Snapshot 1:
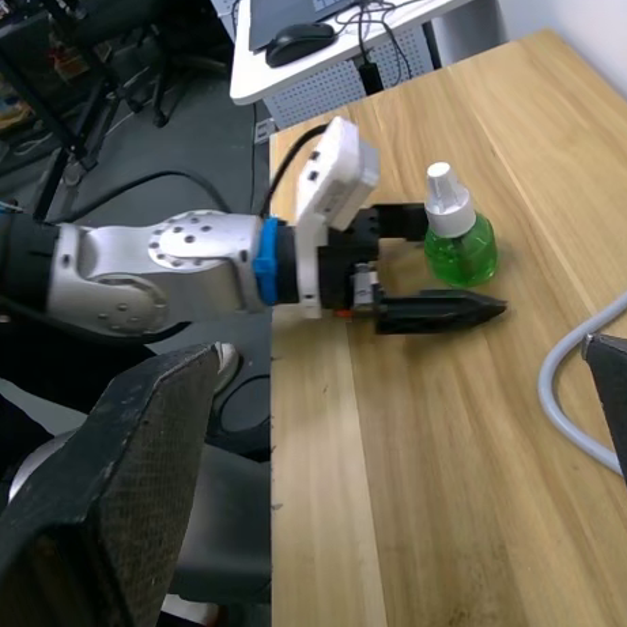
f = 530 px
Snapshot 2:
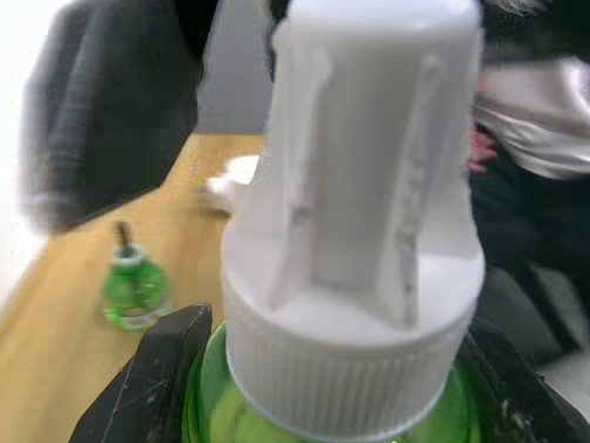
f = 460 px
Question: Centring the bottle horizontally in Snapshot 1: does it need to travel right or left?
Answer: left

